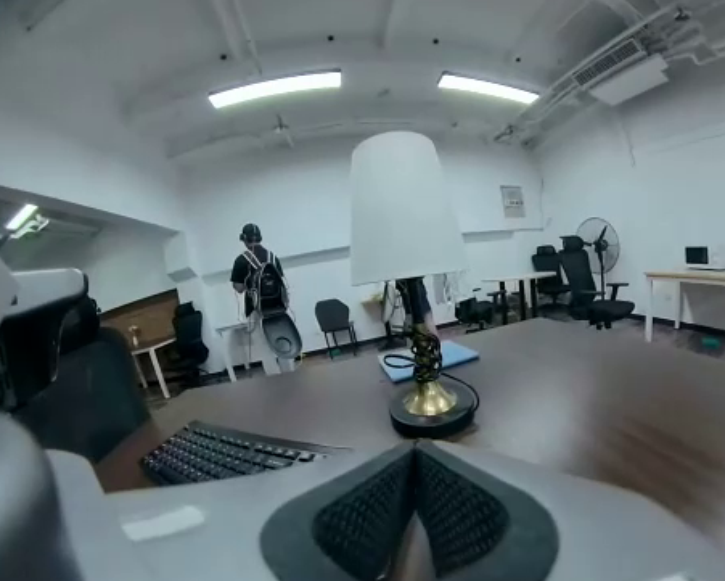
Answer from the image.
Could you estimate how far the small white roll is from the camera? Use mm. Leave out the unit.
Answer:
No small white roll in view
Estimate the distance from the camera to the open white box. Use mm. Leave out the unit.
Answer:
Not in frame
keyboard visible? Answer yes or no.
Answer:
Yes
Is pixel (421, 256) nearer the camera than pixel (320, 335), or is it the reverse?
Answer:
pixel (421, 256)
